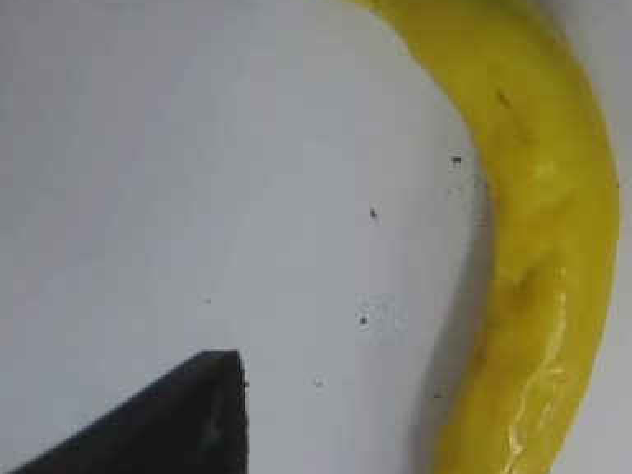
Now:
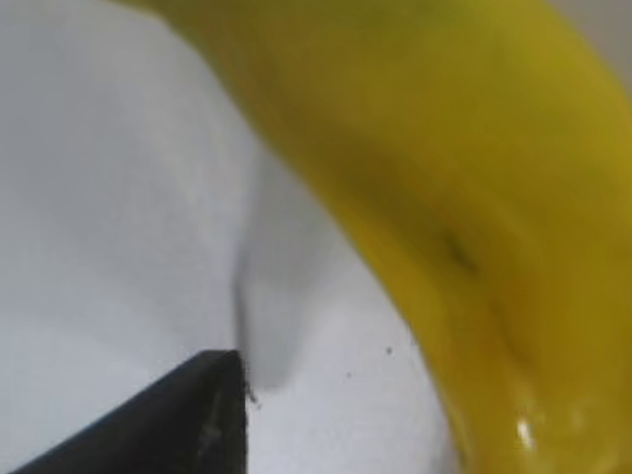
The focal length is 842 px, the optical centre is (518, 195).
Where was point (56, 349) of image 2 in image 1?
[255, 167]
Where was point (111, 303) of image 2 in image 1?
[290, 142]
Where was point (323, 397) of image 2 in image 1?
[399, 207]
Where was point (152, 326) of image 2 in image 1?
[310, 157]
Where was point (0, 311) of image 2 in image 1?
[227, 142]
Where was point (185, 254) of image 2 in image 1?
[334, 117]
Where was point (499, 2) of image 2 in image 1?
out of view
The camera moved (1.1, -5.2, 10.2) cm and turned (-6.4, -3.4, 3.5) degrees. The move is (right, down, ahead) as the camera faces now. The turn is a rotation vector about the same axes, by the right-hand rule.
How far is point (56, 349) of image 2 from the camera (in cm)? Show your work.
In image 1: (255, 167)
Lens distortion: small
With the camera's turn undone = (255, 167) rotated by (6.4, 3.4, -3.5) degrees = (303, 88)
Shift in y = 88 - 349 = -261 px
Pixels from centre = 88 - 195 = -107 px
Depth = (focal length * move down - pixels from centre * move ahead) / shift = (842 * (-5.2) - (-107) * 10.2) / (-261) = (-4378.4 - (-1091.4)) / (-261) = -3287 / (-261) = 12.6 cm
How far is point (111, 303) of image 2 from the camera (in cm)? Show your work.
In image 1: (290, 142)
Lens distortion: small
With the camera's turn undone = (290, 142) rotated by (6.4, 3.4, -3.5) degrees = (335, 61)
Shift in y = 61 - 303 = -242 px
Pixels from centre = 61 - 195 = -134 px
Depth = (focal length * move down - pixels from centre * move ahead) / shift = (842 * (-5.2) - (-134) * 10.2) / (-242) = (-4378.4 - (-1366.8)) / (-242) = -3011.6 / (-242) = 12.4 cm
